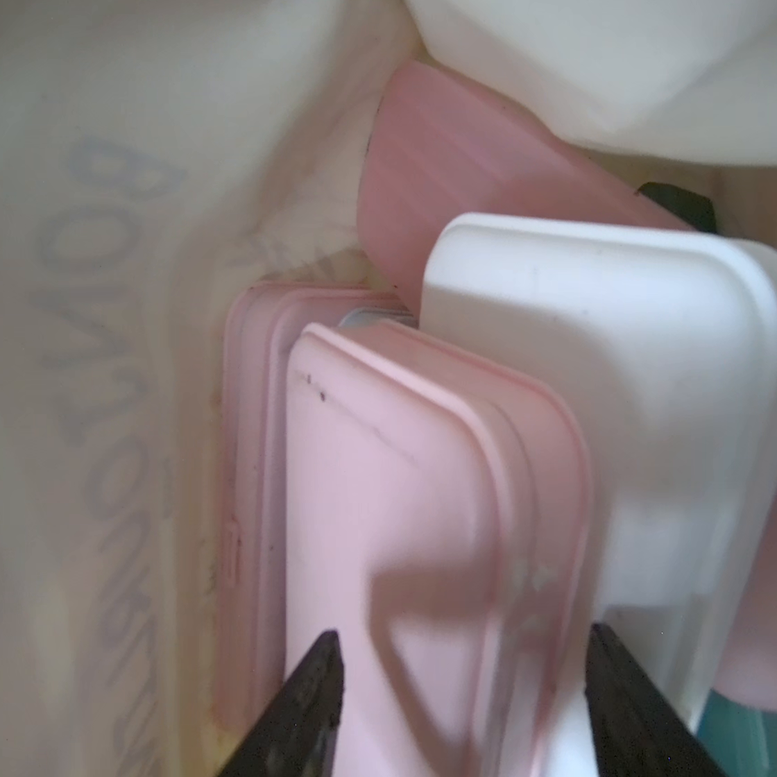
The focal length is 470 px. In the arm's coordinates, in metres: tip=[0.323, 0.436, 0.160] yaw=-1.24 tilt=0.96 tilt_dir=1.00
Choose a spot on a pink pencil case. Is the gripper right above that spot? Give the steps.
Pink pencil case: at (415, 489)
Spot straight below the gripper: (454, 643)
Gap right in the picture: about 0.008 m (as if seen from straight overhead; perspective puts the point's pixel left of the landing spot)
Gap up in the picture: about 0.028 m
Picture right, in the arm's axes = (cos(yaw), sin(yaw)) = (cos(-1.24), sin(-1.24)) = (0.325, -0.946)
Picture up, in the arm's axes = (-sin(yaw), cos(yaw)) = (0.946, 0.325)
Move = gap right * picture right + gap up * picture up = 0.008 * (0.325, -0.946) + 0.028 * (0.946, 0.325) = (0.029, 0.002) m
Goal = tip + move = (0.323, 0.436) + (0.029, 0.002) = (0.352, 0.438) m
Distance to move = sqrt(0.029^2 + 0.002^2) = 0.029 m
Lined up (within 0.02 m)? 0.029 >= 0.02, so no
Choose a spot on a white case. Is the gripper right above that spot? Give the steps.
White case: at (610, 381)
Spot straight below the gripper: (454, 643)
Gap right in the picture: about 0.035 m
Gap up in the picture: about 0.046 m
Picture right, in the arm's axes = (cos(yaw), sin(yaw)) = (cos(-1.24), sin(-1.24)) = (0.325, -0.946)
Picture up, in the arm's axes = (-sin(yaw), cos(yaw)) = (0.946, 0.325)
Move = gap right * picture right + gap up * picture up = 0.035 * (0.325, -0.946) + 0.046 * (0.946, 0.325) = (0.055, -0.018) m
Goal = tip + move = (0.323, 0.436) + (0.055, -0.018) = (0.378, 0.418) m
Distance to move = sqrt(0.055^2 + (-0.018)^2) = 0.058 m
Lined up (within 0.02 m)? 0.058 >= 0.02, so no
